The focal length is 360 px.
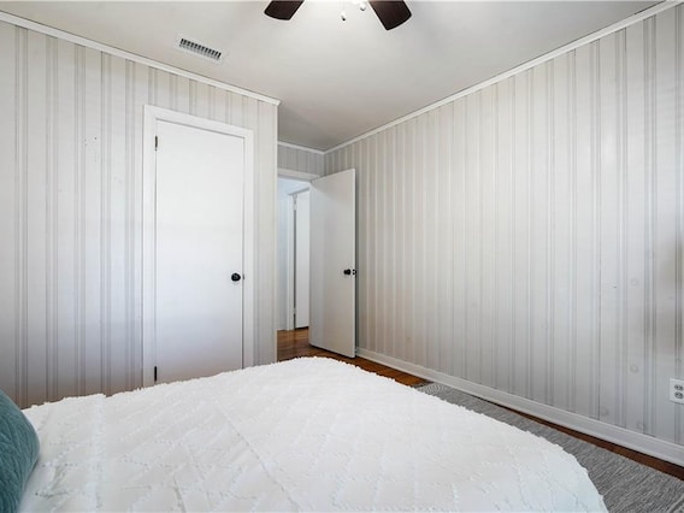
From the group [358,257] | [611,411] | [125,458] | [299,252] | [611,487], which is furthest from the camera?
[299,252]

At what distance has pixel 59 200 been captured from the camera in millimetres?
2306

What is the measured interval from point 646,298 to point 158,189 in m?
3.20

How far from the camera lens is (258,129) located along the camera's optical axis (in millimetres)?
3106

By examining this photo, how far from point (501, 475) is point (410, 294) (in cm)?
263

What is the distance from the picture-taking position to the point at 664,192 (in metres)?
1.92

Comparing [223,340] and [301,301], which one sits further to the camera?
[301,301]

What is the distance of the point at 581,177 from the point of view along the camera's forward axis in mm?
2255

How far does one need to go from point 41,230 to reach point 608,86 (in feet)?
11.7

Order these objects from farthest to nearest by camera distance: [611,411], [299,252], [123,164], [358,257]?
1. [299,252]
2. [358,257]
3. [123,164]
4. [611,411]

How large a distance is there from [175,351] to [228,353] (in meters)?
0.39

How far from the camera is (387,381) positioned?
1576 mm

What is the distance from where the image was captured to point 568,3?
1930 millimetres

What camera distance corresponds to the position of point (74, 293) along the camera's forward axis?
2.33 metres

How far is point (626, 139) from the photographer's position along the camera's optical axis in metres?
2.06

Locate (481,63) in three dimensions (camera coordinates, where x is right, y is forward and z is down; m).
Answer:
(1.00, 2.54, -1.38)

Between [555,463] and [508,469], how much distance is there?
158 mm

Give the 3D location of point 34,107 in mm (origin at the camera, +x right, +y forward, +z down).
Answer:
(-1847, 2249, -896)

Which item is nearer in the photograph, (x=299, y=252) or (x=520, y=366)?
(x=520, y=366)

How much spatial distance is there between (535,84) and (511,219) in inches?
37.6

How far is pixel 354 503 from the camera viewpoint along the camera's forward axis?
0.77 m

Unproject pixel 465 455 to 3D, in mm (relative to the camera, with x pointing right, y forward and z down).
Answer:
(330, 947, 531)

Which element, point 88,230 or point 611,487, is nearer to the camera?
point 611,487
